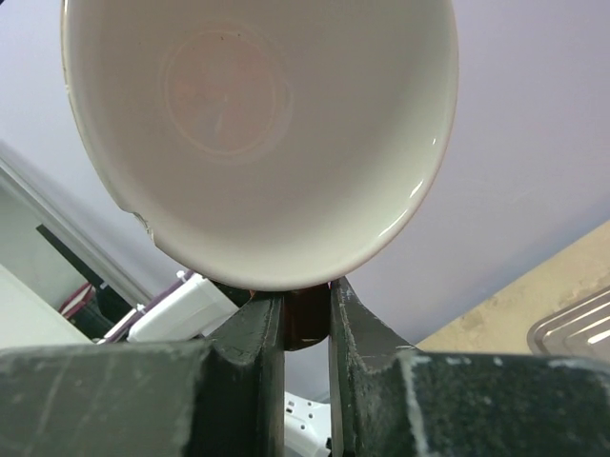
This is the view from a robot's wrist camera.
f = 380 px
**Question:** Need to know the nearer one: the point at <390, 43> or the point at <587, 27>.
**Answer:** the point at <390, 43>

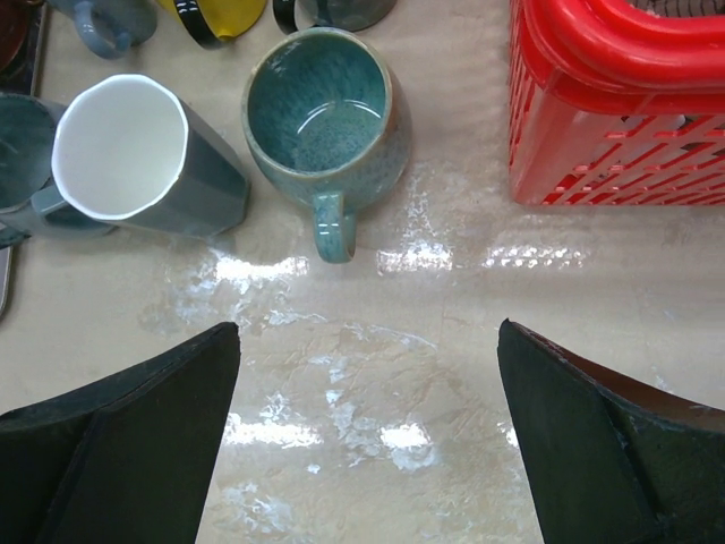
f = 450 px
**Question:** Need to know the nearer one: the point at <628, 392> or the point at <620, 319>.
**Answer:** the point at <628, 392>

